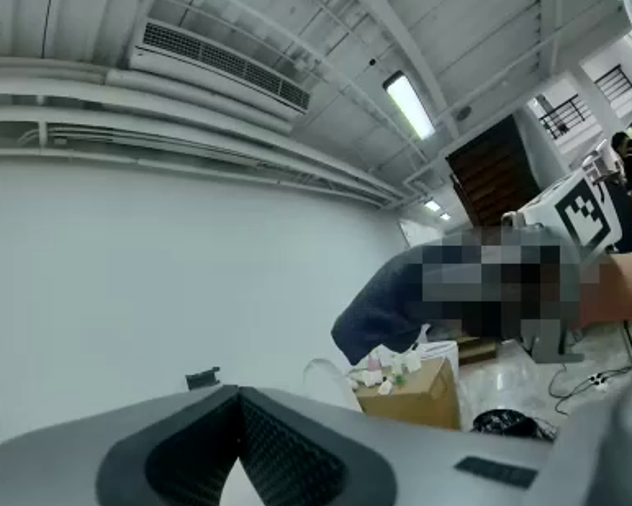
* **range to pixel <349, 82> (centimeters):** 174.4
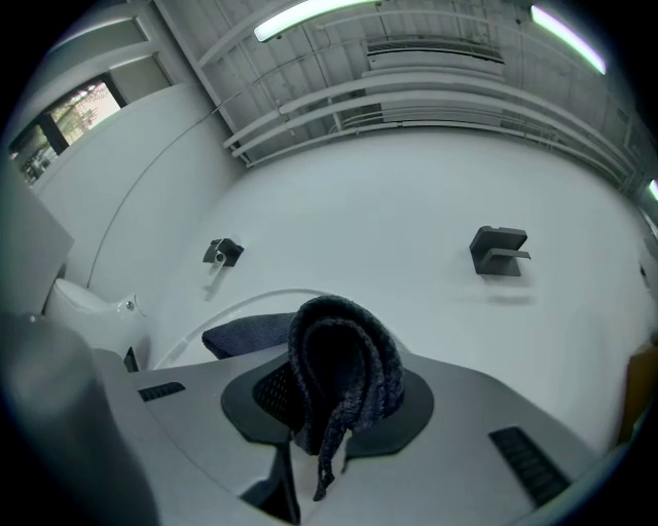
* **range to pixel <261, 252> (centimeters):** 67.2
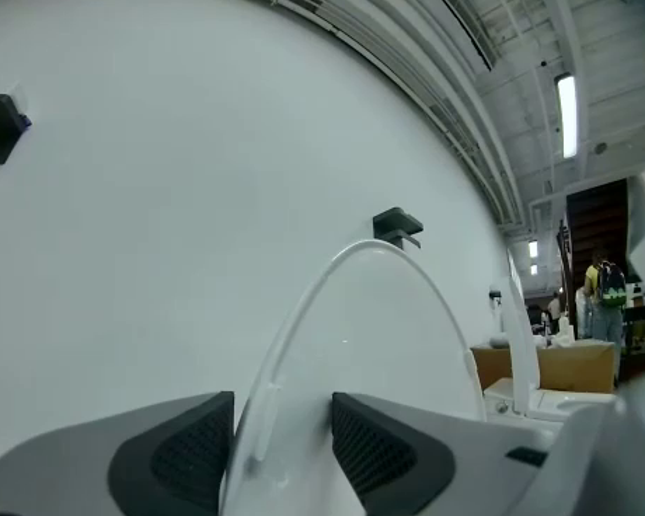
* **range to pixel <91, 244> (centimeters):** 22.1
